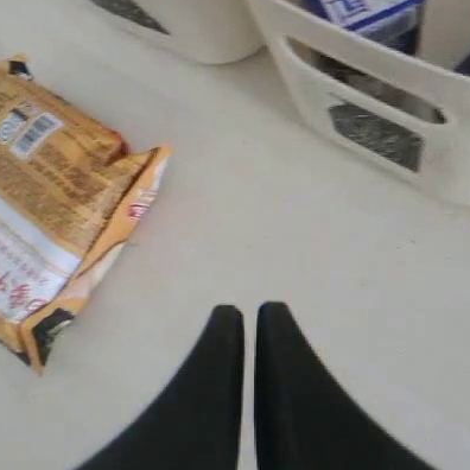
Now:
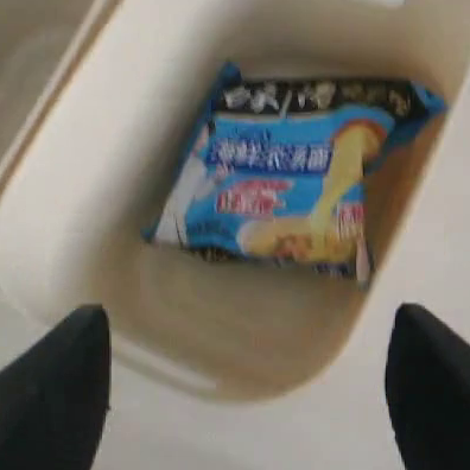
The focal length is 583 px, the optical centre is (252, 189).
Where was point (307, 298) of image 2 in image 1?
out of view
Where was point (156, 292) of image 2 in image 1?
out of view
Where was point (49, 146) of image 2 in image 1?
out of view
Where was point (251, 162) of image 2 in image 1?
out of view
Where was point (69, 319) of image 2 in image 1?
on the gripper
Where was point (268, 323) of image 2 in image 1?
out of view
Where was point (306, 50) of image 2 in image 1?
out of view
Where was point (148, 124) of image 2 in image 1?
out of view
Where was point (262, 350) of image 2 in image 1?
out of view
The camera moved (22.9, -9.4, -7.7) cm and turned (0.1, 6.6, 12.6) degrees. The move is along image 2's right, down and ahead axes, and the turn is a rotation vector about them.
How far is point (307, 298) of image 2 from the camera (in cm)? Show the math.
Match in image 1: out of view, so can't triangulate
Estimated depth ≈ 36.6 cm
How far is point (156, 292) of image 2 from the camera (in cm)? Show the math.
Match in image 1: out of view, so can't triangulate
Estimated depth ≈ 38.7 cm
